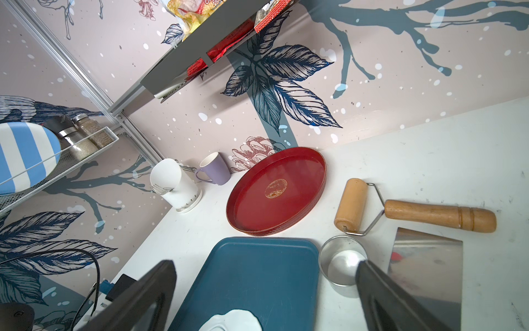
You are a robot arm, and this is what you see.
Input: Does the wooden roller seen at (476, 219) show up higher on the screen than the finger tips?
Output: Yes.
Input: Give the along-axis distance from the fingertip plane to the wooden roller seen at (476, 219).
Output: Around 11.8 centimetres to go.
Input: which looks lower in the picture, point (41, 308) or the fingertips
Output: Point (41, 308) is lower in the picture.
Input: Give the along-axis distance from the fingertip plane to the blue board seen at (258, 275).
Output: Around 16.2 centimetres to go.
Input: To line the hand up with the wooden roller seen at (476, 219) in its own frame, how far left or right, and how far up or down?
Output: Move 26.3 centimetres to the right and 7.5 centimetres down.
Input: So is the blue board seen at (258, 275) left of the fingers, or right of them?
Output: For the blue board seen at (258, 275), it's left.
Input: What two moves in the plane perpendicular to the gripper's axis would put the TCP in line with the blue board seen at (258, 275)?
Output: The in-plane displacement from the gripper axis to the blue board seen at (258, 275) amounts to 1.6 centimetres to the left and 24.3 centimetres down.
